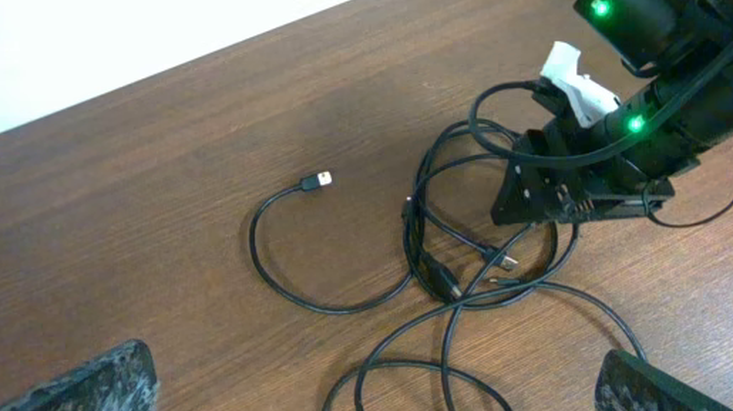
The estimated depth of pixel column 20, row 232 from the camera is 50.6 cm.
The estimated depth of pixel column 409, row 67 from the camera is 57.3 cm.
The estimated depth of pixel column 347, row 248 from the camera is 46.0 cm.
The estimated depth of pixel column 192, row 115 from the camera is 56.7 cm.
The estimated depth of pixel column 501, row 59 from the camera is 56.8 cm.
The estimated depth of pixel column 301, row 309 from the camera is 43.3 cm.
